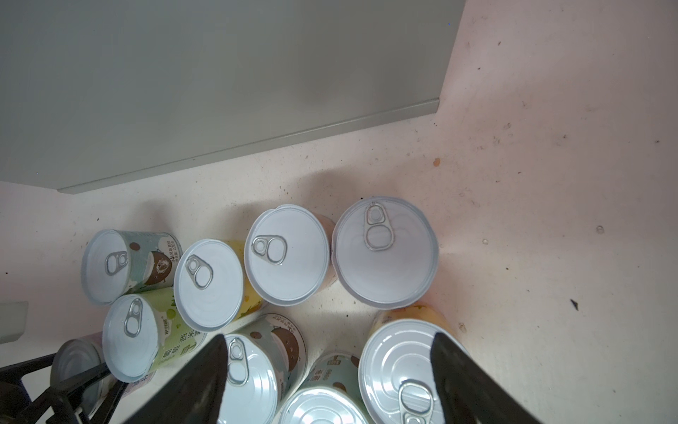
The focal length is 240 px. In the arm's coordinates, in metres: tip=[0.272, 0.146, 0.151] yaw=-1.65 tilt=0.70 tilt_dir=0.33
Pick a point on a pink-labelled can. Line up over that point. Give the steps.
Pink-labelled can: at (73, 363)
Where the gripper would land: (357, 305)
Offset right in the picture ≈ -0.297 m
Offset up in the picture ≈ -0.070 m
Picture right, in the arm's axes = (cos(yaw), sin(yaw)) = (cos(-1.65), sin(-1.65)) = (-0.079, -0.997)
Picture up, in the arm's axes = (-sin(yaw), cos(yaw)) = (0.997, -0.079)
Move = offset right × picture right + offset up × picture up = -0.297 × (-0.079, -0.997) + (-0.070) × (0.997, -0.079) = (-0.046, 0.302) m
Goal = tip + move = (0.272, 0.146) + (-0.046, 0.302) = (0.226, 0.448) m
Length of the move = √((-0.046)² + 0.302²) = 0.305 m
Lined up before the move (within 0.02 m)? 0.305 ≥ 0.02, so no
